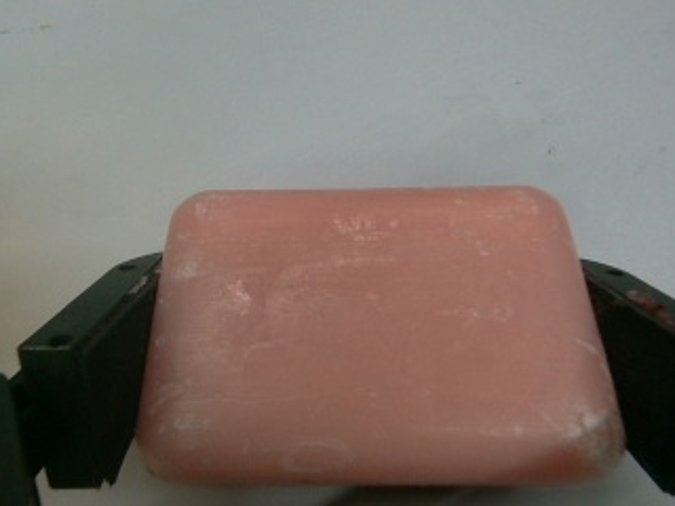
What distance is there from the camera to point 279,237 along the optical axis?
0.259 ft

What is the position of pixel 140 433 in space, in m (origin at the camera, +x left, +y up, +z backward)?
(0.030, -0.028, -0.068)

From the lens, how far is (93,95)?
0.137 m

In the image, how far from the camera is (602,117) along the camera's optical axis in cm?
13.6

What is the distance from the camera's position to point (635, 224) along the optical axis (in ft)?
0.394

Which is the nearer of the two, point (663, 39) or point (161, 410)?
point (161, 410)

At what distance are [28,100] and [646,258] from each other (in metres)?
0.180

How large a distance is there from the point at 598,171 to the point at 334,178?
0.072 metres

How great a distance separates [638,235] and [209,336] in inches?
4.27

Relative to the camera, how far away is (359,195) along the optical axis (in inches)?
3.29

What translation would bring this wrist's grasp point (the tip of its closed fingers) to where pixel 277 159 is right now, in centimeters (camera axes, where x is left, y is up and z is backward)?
(2.1, 3.4, -1.4)

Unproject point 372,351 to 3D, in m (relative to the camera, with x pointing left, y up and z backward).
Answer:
(-0.005, -0.015, -0.071)

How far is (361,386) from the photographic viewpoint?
0.224 ft

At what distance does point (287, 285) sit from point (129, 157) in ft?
0.262

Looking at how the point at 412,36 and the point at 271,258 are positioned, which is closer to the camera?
the point at 271,258

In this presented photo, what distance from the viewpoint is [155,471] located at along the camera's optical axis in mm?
68

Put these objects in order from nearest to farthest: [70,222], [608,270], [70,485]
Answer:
1. [70,485]
2. [608,270]
3. [70,222]

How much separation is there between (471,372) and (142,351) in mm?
53

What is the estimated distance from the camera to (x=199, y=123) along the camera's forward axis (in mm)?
133

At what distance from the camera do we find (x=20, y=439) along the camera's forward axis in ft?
0.169

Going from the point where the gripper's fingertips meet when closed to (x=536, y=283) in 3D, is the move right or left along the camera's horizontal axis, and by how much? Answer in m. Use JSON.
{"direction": "right", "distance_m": 0.028}

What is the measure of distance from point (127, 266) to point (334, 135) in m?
0.071

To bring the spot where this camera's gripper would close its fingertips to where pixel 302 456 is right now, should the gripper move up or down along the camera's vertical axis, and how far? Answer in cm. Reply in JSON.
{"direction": "down", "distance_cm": 2.1}

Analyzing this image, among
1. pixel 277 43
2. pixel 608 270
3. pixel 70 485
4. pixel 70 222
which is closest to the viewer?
pixel 70 485

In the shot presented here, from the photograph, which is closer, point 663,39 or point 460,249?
point 460,249

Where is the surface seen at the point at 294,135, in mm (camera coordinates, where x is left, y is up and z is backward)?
(13, 34, -131)

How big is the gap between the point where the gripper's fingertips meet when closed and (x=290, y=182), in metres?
0.033
